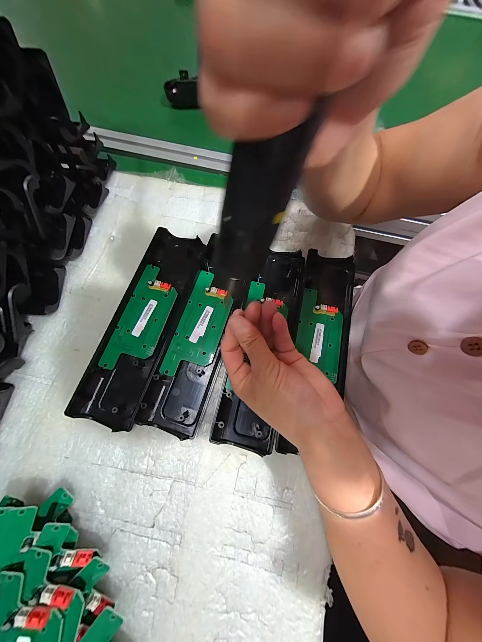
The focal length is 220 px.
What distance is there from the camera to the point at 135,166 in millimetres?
368

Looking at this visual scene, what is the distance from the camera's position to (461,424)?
13.1 centimetres

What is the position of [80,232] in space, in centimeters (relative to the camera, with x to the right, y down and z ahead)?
(-21.8, -12.0, 29.3)

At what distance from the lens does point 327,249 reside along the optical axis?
0.314 metres

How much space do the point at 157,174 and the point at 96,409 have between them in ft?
1.180

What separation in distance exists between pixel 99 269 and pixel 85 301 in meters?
0.048

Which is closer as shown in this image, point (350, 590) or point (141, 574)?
point (350, 590)

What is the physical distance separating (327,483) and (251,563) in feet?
0.444

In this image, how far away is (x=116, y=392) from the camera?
0.819 feet

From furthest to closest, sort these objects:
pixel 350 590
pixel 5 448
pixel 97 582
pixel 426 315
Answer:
pixel 5 448, pixel 97 582, pixel 350 590, pixel 426 315

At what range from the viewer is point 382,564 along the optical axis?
156 millimetres

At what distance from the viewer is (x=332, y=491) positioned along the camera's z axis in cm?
15.8

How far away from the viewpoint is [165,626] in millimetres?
193

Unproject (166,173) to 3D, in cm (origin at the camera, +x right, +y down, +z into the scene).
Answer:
(-12.2, -24.2, 35.3)

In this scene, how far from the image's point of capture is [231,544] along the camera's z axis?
0.213 meters

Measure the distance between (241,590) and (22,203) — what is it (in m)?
0.451

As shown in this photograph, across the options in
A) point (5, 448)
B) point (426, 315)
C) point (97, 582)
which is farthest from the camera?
point (5, 448)

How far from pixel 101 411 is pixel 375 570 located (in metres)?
0.278

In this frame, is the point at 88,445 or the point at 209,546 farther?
the point at 88,445

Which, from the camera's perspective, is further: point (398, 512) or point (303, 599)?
point (303, 599)

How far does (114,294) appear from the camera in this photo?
28.3cm

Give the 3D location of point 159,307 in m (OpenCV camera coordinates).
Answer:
(-0.103, -0.017, 0.272)
